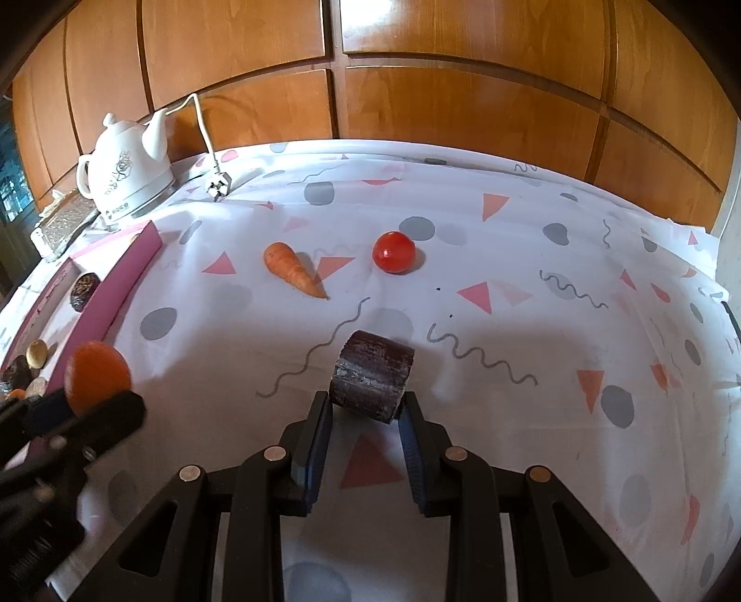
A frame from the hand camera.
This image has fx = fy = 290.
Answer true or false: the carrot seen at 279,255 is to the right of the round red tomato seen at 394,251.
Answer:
false
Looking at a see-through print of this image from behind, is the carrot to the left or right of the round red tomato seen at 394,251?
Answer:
right
